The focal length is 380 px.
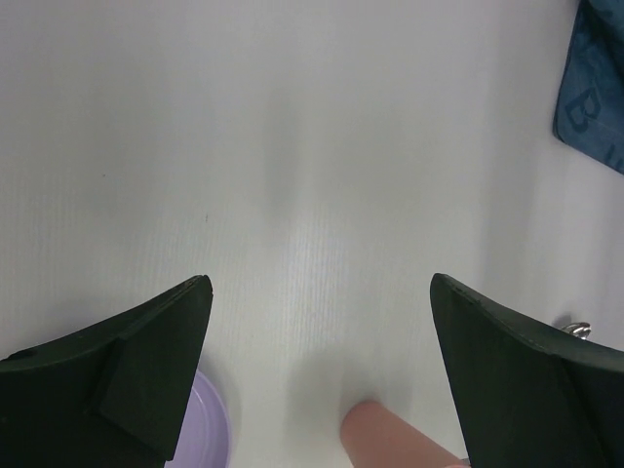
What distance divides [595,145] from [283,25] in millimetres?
439

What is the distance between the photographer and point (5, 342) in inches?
11.23

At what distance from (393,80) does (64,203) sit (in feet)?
1.036

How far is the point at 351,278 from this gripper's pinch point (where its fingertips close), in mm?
242

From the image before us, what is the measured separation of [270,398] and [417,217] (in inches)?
9.36

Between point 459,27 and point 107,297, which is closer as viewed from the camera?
point 107,297

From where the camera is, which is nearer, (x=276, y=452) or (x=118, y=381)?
(x=118, y=381)

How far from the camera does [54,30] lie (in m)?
0.278

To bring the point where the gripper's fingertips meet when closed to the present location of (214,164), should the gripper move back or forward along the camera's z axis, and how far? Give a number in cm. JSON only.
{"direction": "forward", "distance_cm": 17.9}

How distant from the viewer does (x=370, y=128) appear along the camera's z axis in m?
0.378

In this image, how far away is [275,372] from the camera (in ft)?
1.208

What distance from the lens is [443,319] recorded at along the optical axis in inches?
5.24

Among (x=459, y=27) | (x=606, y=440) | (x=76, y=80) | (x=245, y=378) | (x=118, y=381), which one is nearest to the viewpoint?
(x=606, y=440)

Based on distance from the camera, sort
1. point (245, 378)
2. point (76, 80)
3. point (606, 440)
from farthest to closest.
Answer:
point (245, 378) > point (76, 80) > point (606, 440)

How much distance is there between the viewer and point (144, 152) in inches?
12.12

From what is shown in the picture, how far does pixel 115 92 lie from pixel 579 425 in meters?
0.341

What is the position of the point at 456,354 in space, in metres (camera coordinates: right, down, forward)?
(0.044, 0.038, 0.120)

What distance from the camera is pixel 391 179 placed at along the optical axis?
0.393m

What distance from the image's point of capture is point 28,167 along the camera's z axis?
28.1 centimetres

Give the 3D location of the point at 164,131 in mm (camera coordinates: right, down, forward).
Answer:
(-125, -85, 311)

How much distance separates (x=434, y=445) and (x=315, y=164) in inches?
10.63

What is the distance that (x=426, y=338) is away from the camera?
0.431 meters

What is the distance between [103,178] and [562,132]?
517 mm

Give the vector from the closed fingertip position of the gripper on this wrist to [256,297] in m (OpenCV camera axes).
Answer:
(-0.057, 0.039, 0.205)

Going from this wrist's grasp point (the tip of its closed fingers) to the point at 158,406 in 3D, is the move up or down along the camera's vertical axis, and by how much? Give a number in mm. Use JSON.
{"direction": "down", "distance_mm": 27}

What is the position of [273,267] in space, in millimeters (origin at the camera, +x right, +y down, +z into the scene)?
(-41, 31, 357)
